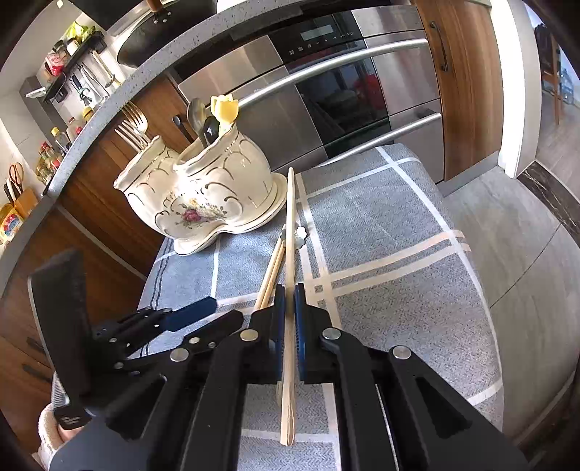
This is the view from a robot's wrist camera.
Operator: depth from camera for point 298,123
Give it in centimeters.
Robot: 43.6 centimeters
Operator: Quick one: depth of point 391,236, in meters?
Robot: 0.182 meters
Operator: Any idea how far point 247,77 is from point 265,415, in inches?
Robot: 19.7 inches
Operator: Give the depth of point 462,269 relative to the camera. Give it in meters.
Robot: 0.132 meters
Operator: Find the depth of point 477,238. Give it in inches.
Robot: 22.6 inches
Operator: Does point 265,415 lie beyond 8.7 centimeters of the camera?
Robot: Yes
